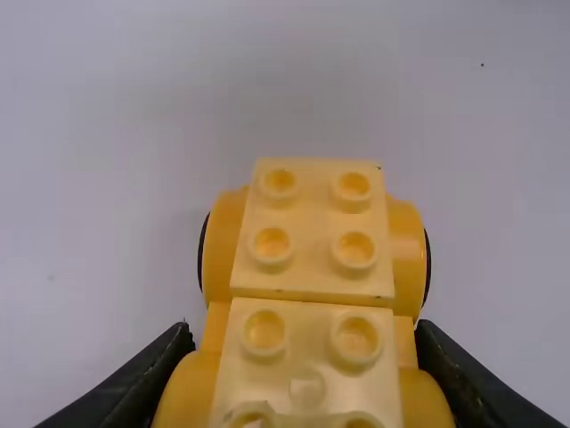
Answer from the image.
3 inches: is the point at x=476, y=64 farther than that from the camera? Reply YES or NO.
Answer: YES
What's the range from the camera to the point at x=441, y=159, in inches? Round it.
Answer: 6 inches
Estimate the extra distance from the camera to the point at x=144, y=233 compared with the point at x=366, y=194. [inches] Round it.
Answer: 2 inches
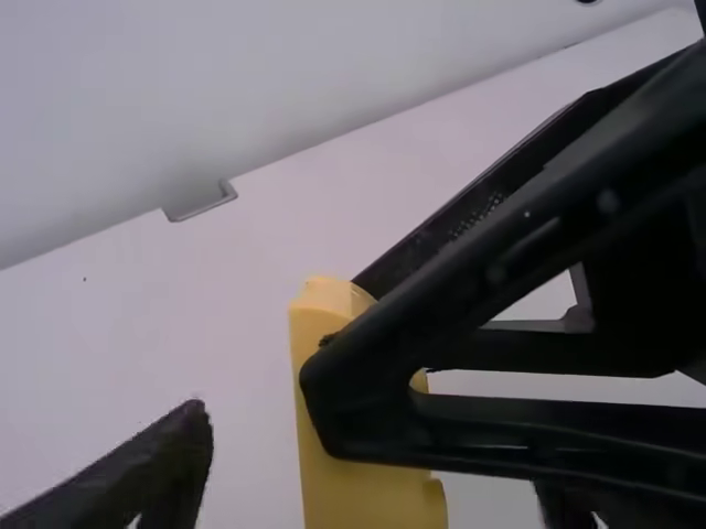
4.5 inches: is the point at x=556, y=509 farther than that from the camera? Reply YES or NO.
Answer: NO
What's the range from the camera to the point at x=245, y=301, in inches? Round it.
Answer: 13 inches
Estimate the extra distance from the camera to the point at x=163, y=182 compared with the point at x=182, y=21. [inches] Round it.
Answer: 3 inches
